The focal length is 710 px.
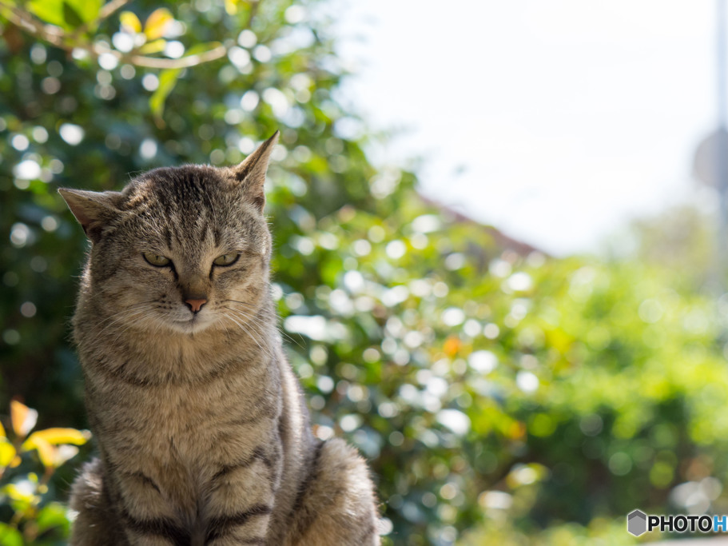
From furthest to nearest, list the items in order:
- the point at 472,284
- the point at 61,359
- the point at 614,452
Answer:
1. the point at 614,452
2. the point at 472,284
3. the point at 61,359

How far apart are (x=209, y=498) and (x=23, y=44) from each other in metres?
1.89

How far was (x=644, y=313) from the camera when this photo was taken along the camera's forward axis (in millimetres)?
6404

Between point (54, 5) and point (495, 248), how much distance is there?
243 cm

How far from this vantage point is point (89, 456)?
8.09 feet

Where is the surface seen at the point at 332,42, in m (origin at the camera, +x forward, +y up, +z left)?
(2.95, 0.95, 0.13)

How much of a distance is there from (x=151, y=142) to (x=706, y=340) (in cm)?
608

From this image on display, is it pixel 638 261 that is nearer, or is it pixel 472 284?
pixel 472 284

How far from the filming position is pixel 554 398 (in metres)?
5.24

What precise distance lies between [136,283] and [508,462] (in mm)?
4031

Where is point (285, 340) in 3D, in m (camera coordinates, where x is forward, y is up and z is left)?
(2.43, -0.23, 0.27)

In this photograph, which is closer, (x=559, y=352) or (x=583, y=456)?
(x=559, y=352)

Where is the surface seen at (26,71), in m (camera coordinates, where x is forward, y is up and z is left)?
(2.80, 0.80, 1.33)

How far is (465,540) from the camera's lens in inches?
145

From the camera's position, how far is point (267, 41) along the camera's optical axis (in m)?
2.63

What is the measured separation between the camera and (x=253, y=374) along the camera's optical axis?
1.74 metres

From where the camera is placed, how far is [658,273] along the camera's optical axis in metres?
8.99

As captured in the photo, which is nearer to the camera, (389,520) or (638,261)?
(389,520)

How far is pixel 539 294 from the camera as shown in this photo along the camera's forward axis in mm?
3247

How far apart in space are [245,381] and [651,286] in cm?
635

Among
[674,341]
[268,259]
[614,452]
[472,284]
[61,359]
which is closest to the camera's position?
[268,259]

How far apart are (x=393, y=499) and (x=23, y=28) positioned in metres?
2.07

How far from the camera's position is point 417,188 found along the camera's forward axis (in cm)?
345
